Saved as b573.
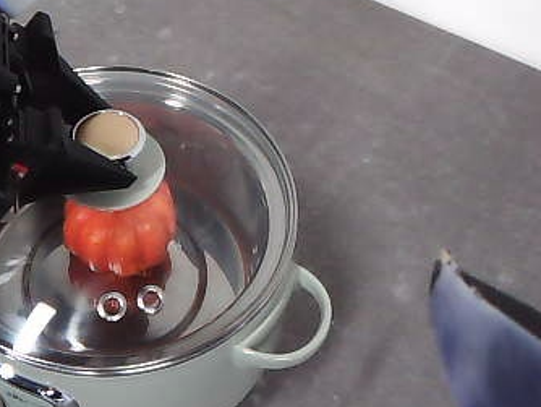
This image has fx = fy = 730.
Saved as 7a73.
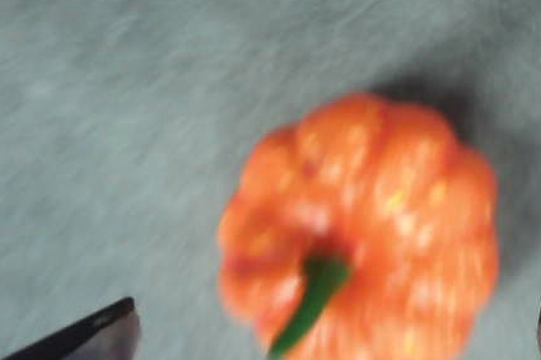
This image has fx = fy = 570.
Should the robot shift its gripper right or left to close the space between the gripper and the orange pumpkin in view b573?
left
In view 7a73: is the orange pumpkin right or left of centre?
right
